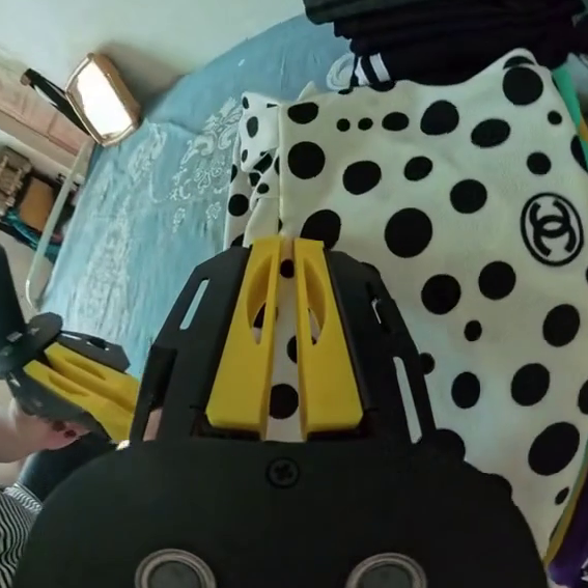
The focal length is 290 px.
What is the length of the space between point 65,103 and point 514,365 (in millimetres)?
2000

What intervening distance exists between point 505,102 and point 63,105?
1.941 metres

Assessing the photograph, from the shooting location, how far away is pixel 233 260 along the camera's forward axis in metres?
0.102

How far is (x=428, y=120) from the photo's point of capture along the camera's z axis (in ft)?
0.605

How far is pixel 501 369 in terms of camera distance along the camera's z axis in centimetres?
14.1

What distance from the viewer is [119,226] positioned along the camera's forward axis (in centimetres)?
81.0

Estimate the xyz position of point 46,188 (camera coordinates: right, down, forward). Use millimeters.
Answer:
(-2482, -950, 2115)

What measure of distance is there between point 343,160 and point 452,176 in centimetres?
8.6

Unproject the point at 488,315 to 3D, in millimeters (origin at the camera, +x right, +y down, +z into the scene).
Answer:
(114, 16, 149)

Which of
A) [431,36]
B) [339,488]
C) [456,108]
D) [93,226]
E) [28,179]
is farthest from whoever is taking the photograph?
[28,179]

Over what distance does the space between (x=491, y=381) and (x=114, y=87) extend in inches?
56.11

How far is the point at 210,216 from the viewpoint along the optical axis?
0.559 meters

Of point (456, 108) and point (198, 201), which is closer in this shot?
point (456, 108)

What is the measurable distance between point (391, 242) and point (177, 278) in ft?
1.582

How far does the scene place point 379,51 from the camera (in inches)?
11.61

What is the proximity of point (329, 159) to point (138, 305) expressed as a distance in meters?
0.583

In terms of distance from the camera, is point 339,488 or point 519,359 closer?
point 339,488

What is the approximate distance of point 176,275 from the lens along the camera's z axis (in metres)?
0.566

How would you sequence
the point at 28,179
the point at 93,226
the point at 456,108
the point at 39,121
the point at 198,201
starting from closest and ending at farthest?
the point at 456,108, the point at 198,201, the point at 93,226, the point at 39,121, the point at 28,179

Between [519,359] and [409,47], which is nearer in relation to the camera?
[519,359]

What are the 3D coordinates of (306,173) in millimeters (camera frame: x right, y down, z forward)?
(10, -95, 216)

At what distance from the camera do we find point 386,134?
0.201 m

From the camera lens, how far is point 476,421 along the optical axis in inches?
5.70
